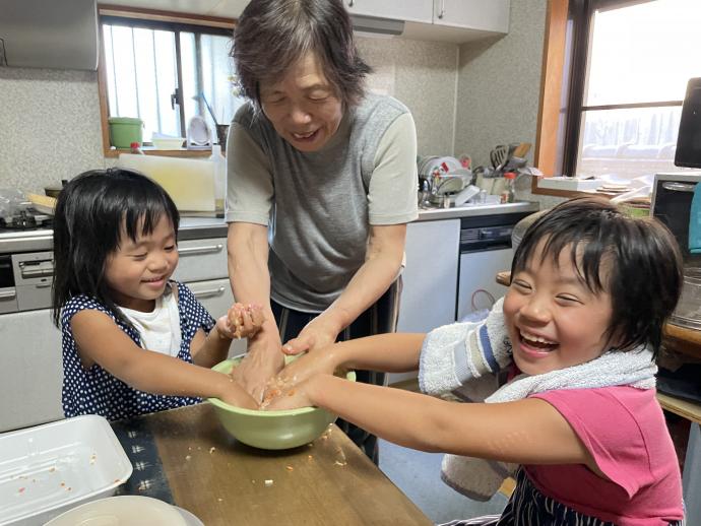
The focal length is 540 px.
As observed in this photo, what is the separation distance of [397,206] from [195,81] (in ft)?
6.22

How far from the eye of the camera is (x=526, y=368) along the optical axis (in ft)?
2.72

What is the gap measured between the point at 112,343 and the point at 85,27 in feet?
5.87

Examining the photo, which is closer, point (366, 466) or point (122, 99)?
point (366, 466)

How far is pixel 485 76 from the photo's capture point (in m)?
3.26

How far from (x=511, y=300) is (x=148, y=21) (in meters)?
2.44

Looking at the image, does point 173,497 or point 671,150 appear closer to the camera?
point 173,497

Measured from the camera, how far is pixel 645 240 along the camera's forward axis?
0.76 m

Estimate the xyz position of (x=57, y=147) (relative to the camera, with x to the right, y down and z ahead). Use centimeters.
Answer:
(-134, -53, 247)

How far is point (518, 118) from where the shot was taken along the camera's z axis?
3088 mm

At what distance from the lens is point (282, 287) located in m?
1.48

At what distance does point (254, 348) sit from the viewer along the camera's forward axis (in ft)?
3.43

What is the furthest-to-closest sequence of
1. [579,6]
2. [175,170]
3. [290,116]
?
1. [579,6]
2. [175,170]
3. [290,116]

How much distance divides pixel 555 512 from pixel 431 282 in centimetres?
199

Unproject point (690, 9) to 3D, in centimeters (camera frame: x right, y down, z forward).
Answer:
(154, -115, 245)

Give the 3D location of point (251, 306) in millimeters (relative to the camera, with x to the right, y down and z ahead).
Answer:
(-203, 88, 1108)

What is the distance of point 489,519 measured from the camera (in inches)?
39.6

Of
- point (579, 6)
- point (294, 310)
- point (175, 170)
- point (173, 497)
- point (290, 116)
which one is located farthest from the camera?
point (579, 6)

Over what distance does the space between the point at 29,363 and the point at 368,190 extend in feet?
5.13

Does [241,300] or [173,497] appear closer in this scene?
[173,497]

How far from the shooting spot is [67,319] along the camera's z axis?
3.40ft

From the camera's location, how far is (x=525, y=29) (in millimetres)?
2988

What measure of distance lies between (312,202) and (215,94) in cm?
174
